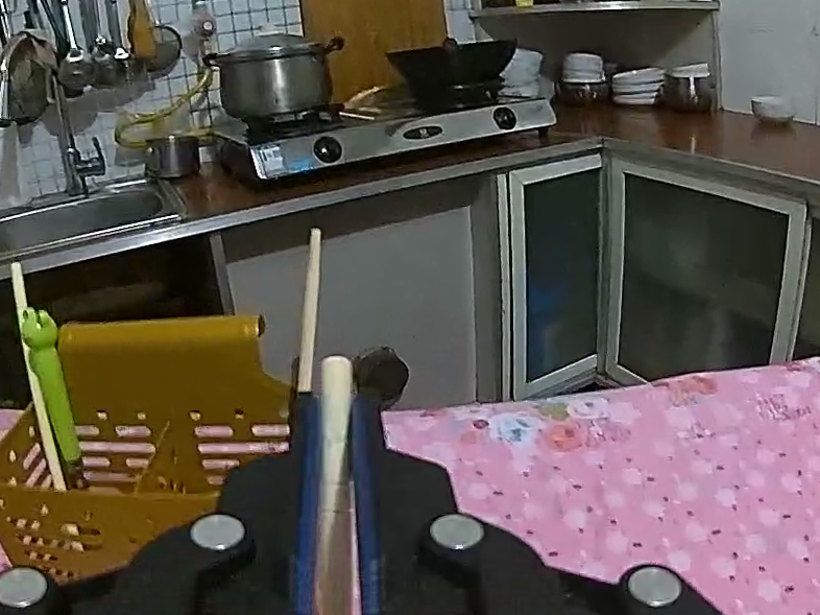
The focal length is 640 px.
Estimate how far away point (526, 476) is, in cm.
39.3
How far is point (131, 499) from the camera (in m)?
0.231
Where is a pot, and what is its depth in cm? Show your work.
Location: (274, 74)
Opposite edges: (271, 33), (288, 117)
Apparent size = √((288 - 271)² + (117 - 33)²) = 86 px
Real size ≈ 18.3 cm
Distance from the camera = focal length · real size / apparent size = 640 · 18.3 / 86 = 136.2 cm
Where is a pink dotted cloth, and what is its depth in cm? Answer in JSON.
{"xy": [761, 485], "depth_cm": 32.8}
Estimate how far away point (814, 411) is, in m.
0.375
